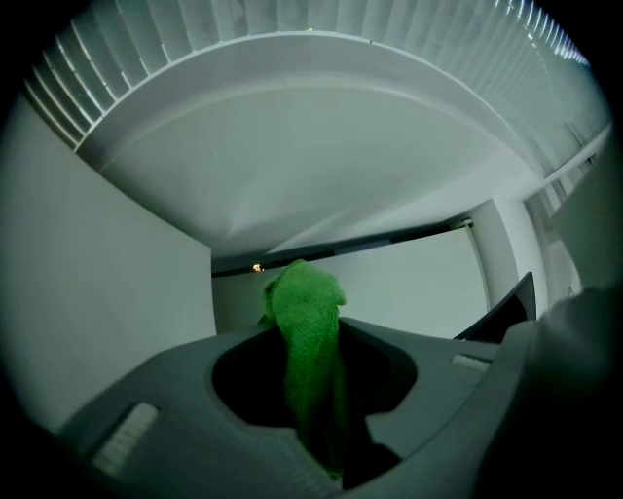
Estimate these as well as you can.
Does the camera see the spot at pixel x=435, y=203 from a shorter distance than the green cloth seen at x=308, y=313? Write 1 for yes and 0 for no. 0
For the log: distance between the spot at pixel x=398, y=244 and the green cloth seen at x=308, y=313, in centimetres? 47.9
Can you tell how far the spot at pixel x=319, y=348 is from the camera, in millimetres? 73
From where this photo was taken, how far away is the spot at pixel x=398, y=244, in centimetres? 45.3
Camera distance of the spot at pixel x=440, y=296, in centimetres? 39.9
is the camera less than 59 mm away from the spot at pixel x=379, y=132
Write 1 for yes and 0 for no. 0
